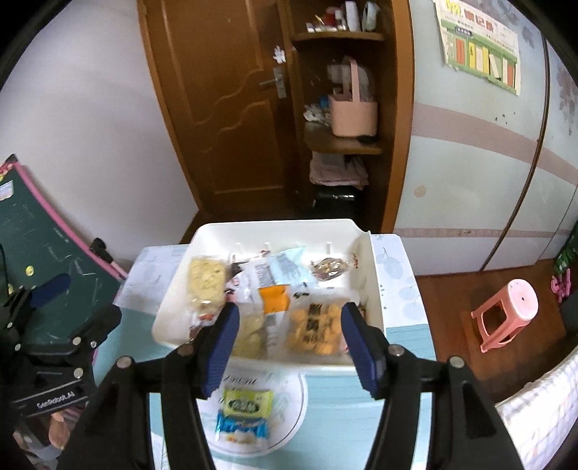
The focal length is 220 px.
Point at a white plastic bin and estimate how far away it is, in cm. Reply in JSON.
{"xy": [173, 318], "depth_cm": 30.0}
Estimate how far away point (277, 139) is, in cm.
122.3
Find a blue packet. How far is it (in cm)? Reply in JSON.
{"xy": [241, 428], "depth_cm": 21.2}
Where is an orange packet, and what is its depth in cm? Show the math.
Pixel: (276, 297)
Endpoints: (273, 285), (277, 312)
Span in pixels = √((277 - 273)² + (312 - 285)²) = 27 px
Actual span ≈ 4.1 cm
Distance = focal length × actual span / span in pixels = 220 × 4.1 / 27 = 33.4 cm
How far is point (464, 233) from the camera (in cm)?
81.9
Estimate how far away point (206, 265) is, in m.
0.341
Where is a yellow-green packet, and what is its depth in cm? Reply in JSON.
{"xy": [247, 406], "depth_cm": 23.8}
